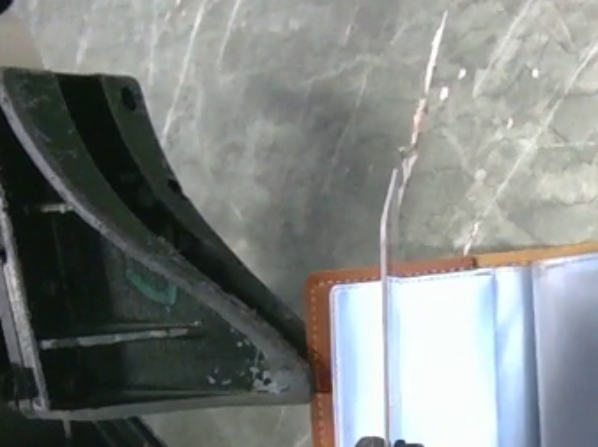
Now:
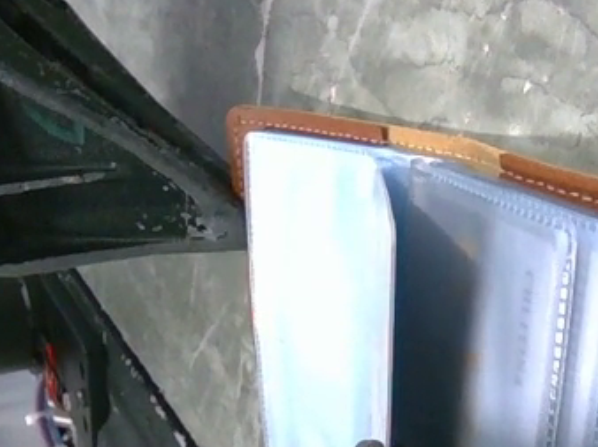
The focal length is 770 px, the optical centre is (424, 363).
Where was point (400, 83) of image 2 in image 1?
[548, 218]
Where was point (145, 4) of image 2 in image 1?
[266, 163]
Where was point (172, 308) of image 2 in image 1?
[254, 422]
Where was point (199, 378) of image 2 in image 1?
out of view
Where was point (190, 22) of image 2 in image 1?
[318, 176]
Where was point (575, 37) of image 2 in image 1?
out of view
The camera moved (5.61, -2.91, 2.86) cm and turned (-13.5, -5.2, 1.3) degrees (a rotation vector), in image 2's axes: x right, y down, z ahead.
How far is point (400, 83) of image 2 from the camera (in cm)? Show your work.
Match in image 1: (548, 218)
Lens distortion: small
With the camera's turn undone = (548, 218) rotated by (13.5, 5.2, -1.3) degrees = (628, 8)
Shift in x = 628 - 400 = 228 px
Pixels from centre = 628 - 424 = 204 px
Depth = (focal length × move right - pixels from centre × move ahead) / shift = (770 × 5.61 - 204 × 2.86) / 228 = (4319.7 - 583.44) / 228 = 3736.26 / 228 = 16.4 cm
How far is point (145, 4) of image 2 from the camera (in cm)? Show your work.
Match in image 1: (266, 163)
Lens distortion: small
With the camera's turn undone = (266, 163) rotated by (13.5, 5.2, -1.3) degrees = (320, -39)
Shift in x = 320 - 145 = 175 px
Pixels from centre = 320 - 424 = -104 px
Depth = (focal length × move right - pixels from centre × move ahead) / shift = (770 × 5.61 - (-104) × 2.86) / 175 = (4319.7 - (-297.44)) / 175 = 4617.14 / 175 = 26.4 cm
